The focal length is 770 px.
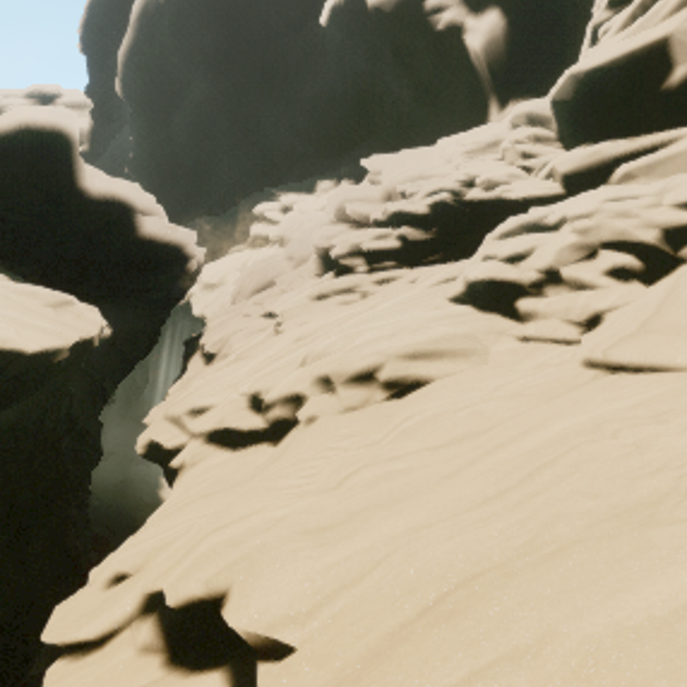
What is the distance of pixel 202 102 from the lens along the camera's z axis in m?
62.0

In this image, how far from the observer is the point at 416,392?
36.5ft

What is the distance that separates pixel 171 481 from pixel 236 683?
8.57 m

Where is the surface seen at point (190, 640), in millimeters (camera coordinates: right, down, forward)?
(-1355, 2536, 6782)

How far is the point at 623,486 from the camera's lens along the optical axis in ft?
18.4

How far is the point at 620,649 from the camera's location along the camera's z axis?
3411mm

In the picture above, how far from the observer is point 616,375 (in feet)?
29.9

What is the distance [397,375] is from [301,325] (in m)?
5.15

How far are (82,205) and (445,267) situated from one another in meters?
11.7

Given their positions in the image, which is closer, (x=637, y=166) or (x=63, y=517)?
(x=637, y=166)

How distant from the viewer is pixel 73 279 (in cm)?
2182

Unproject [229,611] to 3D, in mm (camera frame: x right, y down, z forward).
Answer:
(-882, 1971, 5855)

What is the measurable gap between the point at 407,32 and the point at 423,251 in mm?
27484

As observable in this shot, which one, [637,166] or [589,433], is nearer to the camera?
[589,433]

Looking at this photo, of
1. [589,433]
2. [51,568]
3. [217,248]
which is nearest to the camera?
[589,433]

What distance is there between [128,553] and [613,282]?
766cm

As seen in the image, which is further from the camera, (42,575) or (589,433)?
(42,575)

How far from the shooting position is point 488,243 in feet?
49.7

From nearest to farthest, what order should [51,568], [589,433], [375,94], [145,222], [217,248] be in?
[589,433], [51,568], [145,222], [375,94], [217,248]

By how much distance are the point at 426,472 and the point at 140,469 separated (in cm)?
3201

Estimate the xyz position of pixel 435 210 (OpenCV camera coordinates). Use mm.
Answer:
(2134, -3277, 18459)

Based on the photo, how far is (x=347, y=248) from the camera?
18.8 metres

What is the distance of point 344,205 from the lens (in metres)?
21.8
